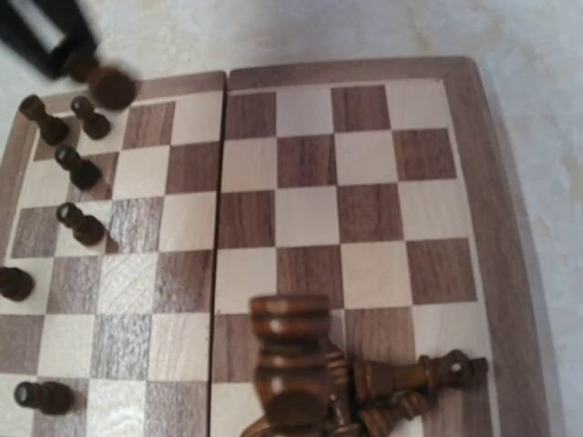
is the camera less than 17 centimetres away from the spot at pixel (159,270)
A: Yes
B: No
Answer: B
What's the distance from my viewpoint to the spot at pixel (398,87)?
A: 24.6 centimetres
B: 17.2 centimetres
C: 35.2 centimetres
D: 50.5 centimetres
Answer: A
What's the distance between the spot at pixel (239,406) and the spot at pixel (398,87)?
A: 18.1 centimetres
B: 12.0 centimetres
Answer: A
camera to the spot at pixel (435,423) distance pls
A: 17.6 centimetres
B: 29.3 centimetres
C: 10.6 centimetres
Answer: A
What distance separates the spot at pixel (175,162) from the camera?
A: 24.1 centimetres
B: 13.1 centimetres
C: 7.1 centimetres
D: 3.9 centimetres
Answer: A
